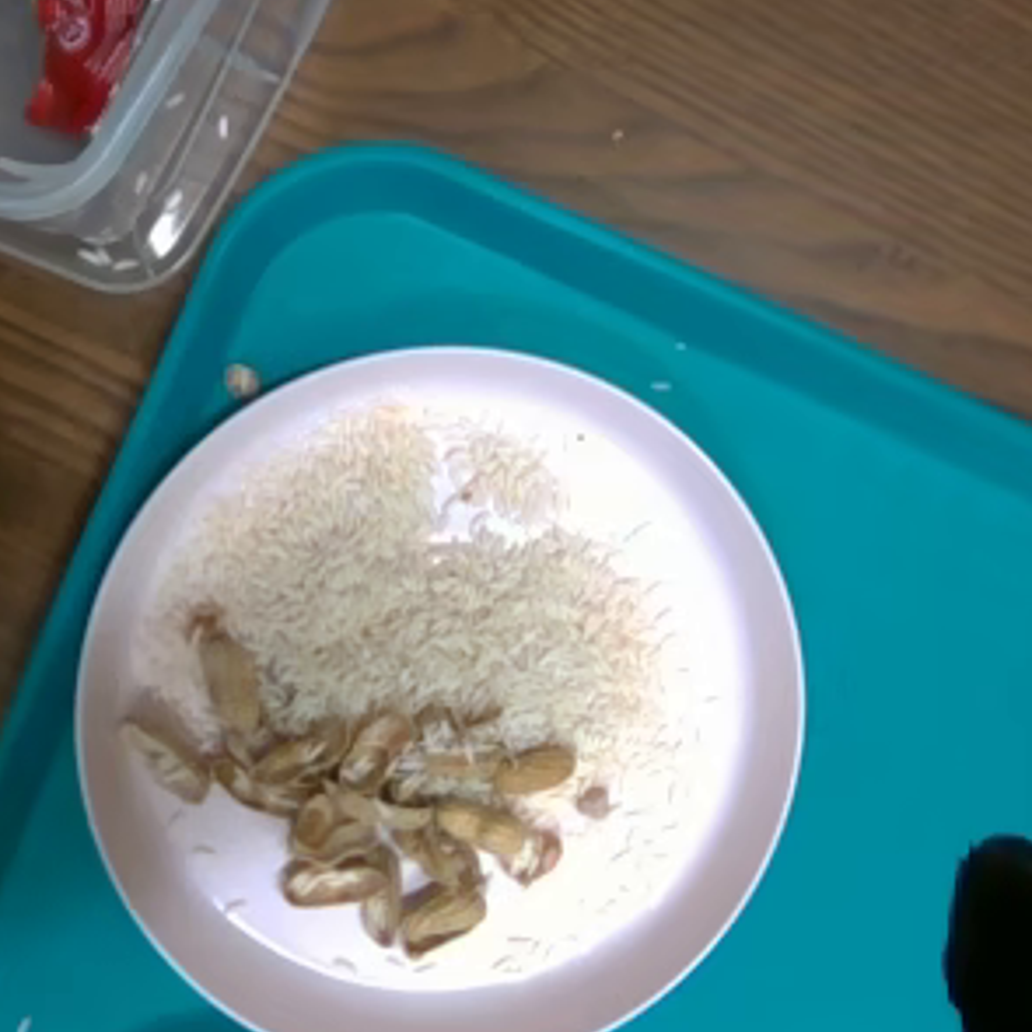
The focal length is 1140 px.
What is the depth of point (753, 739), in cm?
30.4
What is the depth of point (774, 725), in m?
0.301
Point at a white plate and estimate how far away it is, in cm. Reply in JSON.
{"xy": [281, 963], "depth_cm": 29.7}
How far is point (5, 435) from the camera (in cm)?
29.6
